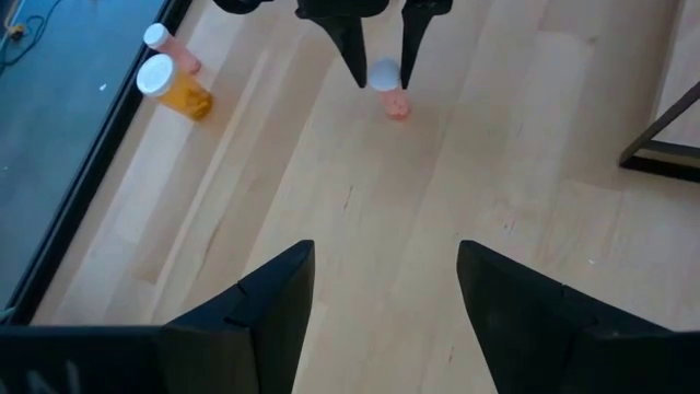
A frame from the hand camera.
**Question:** depth check: the spot at pixel (x=72, y=360) vs the spot at pixel (x=151, y=60), which is farther
**Answer:** the spot at pixel (x=151, y=60)

**Question:** Give me the depth of the spot at pixel (x=556, y=169). Answer in centimeters.
**Answer:** approximately 28.1 centimetres

**Question:** Kindly provide the distance between the spot at pixel (x=398, y=286) and the spot at pixel (x=470, y=76). Answer in centimeters.
**Answer:** approximately 20.1 centimetres

**Question:** Tell me the distance between the spot at pixel (x=456, y=137) and the spot at pixel (x=72, y=360). Answer in centimeters.
**Answer:** approximately 31.1 centimetres

**Question:** Next: depth of the spot at pixel (x=470, y=76) minus depth of the spot at pixel (x=263, y=274). Answer in centimeters.
**Answer:** approximately 24.3 centimetres

**Question:** Please tell me the depth of the spot at pixel (x=398, y=286) as seen from the camera. Answer in centimeters.
**Answer:** approximately 29.3 centimetres

**Question:** The spot at pixel (x=151, y=60) and the spot at pixel (x=263, y=274): distance? Answer in centimeters.
**Answer:** approximately 37.4 centimetres

**Question:** The spot at pixel (x=456, y=137) — depth? Answer in centimeters.
**Answer:** approximately 31.3 centimetres

